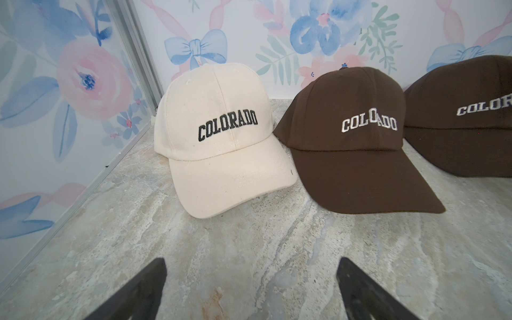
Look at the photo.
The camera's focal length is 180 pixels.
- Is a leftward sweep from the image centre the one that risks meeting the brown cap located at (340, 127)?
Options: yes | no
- no
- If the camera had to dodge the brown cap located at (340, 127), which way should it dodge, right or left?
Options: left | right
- left
